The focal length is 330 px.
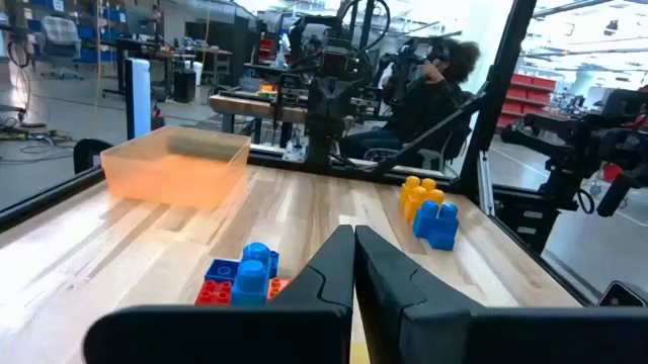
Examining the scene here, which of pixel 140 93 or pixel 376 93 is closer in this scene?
pixel 376 93

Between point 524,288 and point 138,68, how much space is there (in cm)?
275.8

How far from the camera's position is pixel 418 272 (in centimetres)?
7.2

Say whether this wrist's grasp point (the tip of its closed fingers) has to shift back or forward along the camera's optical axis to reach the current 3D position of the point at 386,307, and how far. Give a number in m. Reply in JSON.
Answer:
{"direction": "back", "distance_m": 0.040}

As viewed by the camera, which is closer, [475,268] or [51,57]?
[475,268]

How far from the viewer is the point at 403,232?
0.548 metres

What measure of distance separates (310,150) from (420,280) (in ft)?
2.272

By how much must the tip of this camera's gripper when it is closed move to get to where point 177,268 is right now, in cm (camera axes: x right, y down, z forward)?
(-18.1, 7.7, 26.5)

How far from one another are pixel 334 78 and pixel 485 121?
0.387m

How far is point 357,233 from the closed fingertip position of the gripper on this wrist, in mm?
11

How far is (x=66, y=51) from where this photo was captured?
408.2 centimetres

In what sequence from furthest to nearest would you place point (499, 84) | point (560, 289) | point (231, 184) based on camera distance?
1. point (499, 84)
2. point (231, 184)
3. point (560, 289)

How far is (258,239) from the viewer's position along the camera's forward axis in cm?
46.0

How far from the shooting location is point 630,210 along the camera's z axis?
11.421 ft

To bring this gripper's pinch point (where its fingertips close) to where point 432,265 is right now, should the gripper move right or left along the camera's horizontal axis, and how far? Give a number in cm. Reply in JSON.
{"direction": "right", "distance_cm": 14.1}

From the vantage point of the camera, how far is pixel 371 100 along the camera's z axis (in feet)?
1.974

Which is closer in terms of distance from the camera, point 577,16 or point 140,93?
point 140,93

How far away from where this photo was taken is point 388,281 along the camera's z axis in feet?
0.225

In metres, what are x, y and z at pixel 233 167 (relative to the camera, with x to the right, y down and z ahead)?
(-0.163, -0.031, 0.575)

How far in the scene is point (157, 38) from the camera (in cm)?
434.5

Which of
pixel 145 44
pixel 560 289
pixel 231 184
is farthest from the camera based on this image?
pixel 145 44

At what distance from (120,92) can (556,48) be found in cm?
583.3

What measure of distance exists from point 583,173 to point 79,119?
453.7 cm

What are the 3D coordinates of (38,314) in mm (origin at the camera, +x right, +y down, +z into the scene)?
(-254, 115, 287)

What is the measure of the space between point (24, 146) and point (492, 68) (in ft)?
12.565

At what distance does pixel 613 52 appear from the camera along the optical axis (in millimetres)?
3827

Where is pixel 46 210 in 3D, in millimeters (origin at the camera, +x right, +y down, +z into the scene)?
(-382, 35, 442)
